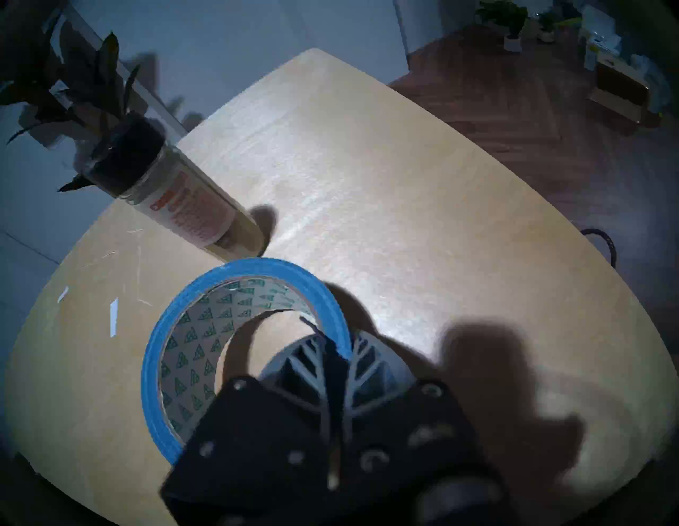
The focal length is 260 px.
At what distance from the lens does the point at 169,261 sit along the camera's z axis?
237 mm

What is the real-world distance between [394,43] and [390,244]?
1681mm

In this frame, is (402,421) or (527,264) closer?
(402,421)

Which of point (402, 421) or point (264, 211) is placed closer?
point (402, 421)

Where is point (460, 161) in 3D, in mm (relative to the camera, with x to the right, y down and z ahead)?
(85, -69, 167)

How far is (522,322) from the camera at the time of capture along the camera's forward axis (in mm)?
117

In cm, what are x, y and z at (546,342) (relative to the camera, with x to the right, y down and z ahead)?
(10.1, 3.8, 11.0)

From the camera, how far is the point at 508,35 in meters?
1.17

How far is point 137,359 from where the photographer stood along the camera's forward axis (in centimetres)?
20.1

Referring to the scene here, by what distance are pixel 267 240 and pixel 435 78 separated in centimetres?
166.4

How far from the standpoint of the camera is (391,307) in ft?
0.47

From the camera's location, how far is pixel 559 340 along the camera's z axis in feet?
0.35

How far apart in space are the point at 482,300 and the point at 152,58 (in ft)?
5.33

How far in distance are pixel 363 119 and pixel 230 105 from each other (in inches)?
8.91

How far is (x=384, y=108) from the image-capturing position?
21.6 cm

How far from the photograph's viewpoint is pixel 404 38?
4.724ft

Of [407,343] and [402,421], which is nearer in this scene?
[402,421]
